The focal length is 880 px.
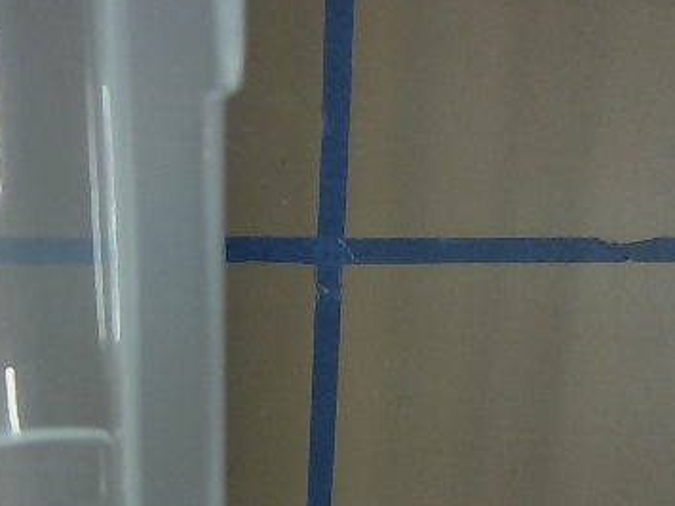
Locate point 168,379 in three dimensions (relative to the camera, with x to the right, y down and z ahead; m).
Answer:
(-0.063, 0.047, 0.326)

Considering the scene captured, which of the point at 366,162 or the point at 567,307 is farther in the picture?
the point at 567,307

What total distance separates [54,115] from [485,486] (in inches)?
8.69

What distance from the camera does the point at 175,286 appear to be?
12.45 inches

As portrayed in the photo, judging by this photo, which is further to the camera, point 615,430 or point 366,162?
point 615,430

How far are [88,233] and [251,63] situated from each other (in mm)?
82

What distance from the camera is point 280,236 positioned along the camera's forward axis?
316mm

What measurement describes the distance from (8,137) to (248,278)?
0.094 meters

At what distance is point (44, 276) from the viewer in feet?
1.013

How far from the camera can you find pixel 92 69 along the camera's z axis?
0.953 feet

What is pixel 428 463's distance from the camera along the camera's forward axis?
353 mm

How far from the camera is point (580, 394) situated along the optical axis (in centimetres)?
35.3

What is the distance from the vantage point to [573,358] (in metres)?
0.348

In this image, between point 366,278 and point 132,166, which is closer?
point 132,166

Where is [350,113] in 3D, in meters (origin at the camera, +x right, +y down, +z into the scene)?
(0.005, -0.048, 0.307)

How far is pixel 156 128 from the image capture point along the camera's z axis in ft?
0.981

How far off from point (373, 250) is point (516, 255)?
0.055 metres

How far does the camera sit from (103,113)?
29.5cm

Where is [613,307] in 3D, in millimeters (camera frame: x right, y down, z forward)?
(108, 21, 343)

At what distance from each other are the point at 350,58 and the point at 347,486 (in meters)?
0.168

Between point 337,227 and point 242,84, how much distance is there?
6.1 centimetres

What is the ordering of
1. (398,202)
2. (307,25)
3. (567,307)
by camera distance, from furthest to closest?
(567,307)
(398,202)
(307,25)

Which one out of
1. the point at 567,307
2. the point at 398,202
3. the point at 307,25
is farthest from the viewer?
the point at 567,307
